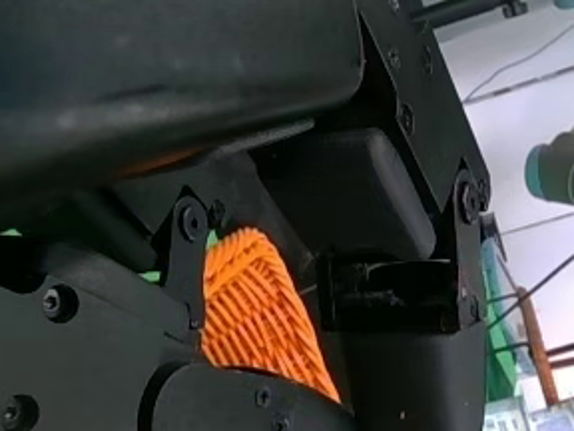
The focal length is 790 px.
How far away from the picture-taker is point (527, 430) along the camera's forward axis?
3.103 feet

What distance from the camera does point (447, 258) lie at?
14.6 cm

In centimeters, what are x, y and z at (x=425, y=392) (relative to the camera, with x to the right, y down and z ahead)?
(2.8, 3.6, 15.4)

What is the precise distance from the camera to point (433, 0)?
1462mm

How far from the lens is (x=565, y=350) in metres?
1.175

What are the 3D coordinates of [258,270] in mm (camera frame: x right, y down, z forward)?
(-14, 28, 391)

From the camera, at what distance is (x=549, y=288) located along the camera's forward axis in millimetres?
2051

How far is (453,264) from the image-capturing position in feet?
0.477

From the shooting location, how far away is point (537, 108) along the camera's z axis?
189.7 cm

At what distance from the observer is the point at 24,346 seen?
99 millimetres

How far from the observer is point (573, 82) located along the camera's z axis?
6.093ft

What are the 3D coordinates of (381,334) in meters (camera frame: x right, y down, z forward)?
(0.019, 0.024, 0.153)
